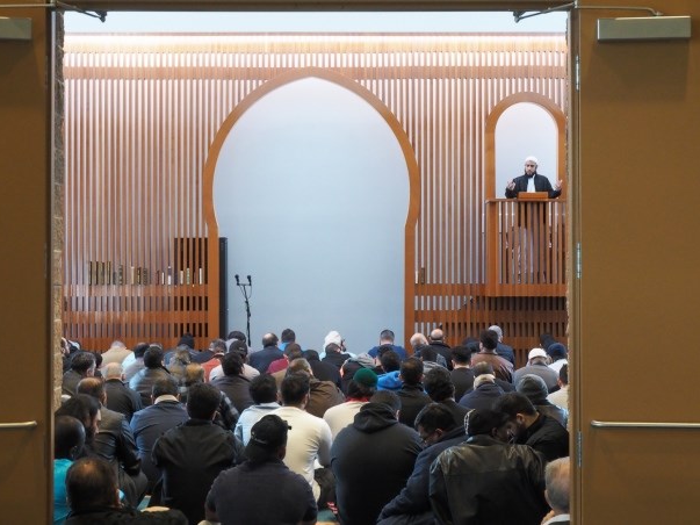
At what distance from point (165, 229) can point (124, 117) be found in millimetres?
1455

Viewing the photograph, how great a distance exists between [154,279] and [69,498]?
8990 mm

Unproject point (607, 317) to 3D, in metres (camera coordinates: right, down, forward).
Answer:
(0.89, 0.19, 3.56)

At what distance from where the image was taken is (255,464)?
4.14 metres

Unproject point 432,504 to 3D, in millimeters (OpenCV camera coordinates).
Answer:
(334, 983, 4159)

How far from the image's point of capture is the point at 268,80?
12.4 metres

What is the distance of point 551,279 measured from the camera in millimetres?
11854

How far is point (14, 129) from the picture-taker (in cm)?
348

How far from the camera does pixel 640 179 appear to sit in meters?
3.57

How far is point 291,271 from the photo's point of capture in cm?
1445

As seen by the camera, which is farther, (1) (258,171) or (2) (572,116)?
(1) (258,171)

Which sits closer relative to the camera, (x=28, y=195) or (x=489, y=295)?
(x=28, y=195)

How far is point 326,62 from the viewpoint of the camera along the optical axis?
12.5 metres

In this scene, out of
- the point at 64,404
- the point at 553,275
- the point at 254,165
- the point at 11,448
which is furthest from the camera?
the point at 254,165

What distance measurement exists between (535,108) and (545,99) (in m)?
1.73

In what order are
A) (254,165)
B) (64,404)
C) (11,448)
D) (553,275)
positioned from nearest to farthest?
(11,448)
(64,404)
(553,275)
(254,165)

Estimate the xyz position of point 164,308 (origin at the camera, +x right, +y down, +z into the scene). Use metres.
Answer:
(-2.23, 0.55, 12.20)

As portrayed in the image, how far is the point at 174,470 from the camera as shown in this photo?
4880 millimetres

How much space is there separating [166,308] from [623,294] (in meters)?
9.19

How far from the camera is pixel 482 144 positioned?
41.3 feet

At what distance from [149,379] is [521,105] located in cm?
840

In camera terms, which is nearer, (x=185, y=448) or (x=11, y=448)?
(x=11, y=448)

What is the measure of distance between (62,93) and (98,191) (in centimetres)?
890
